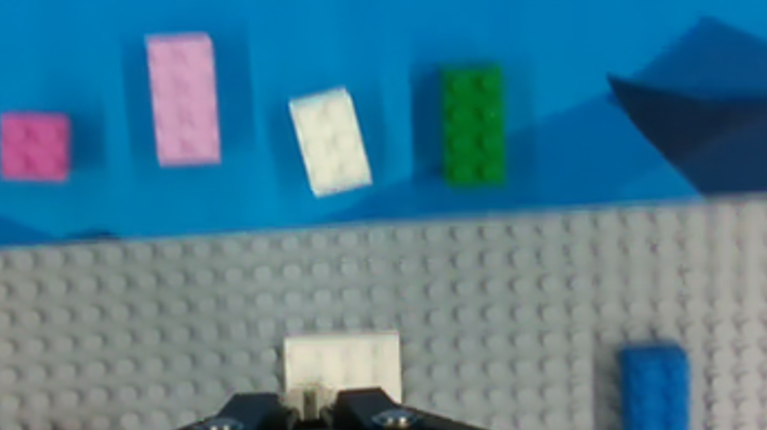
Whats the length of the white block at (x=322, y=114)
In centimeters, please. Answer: 2.7 cm
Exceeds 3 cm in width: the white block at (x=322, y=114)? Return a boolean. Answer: false
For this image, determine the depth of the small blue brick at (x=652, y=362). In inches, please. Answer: 11.0 in
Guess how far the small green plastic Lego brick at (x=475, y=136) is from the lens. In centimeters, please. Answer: 26.6 cm
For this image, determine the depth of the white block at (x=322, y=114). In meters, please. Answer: 0.262 m
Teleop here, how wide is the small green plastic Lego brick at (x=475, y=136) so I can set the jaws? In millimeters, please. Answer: 16 mm
